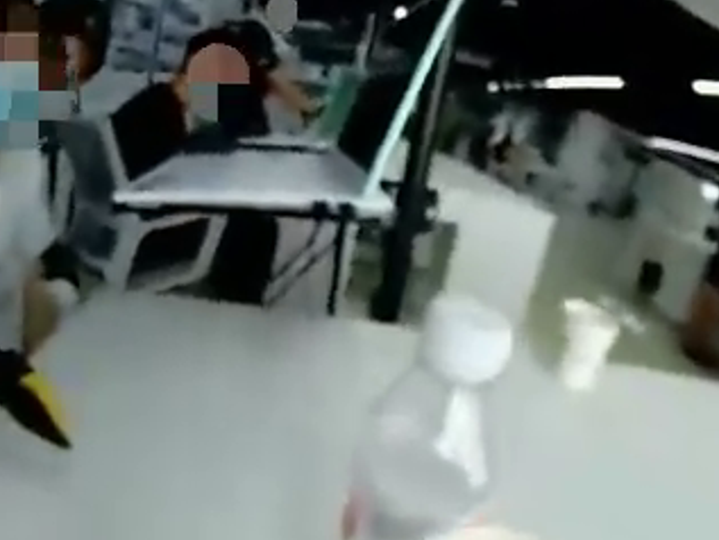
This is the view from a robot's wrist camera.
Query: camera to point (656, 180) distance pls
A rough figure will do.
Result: 4.0 meters.
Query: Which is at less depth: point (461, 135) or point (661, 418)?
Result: Point (661, 418).
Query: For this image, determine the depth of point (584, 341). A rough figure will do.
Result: 0.5 meters.
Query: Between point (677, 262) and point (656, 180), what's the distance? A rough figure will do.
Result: 0.9 meters.
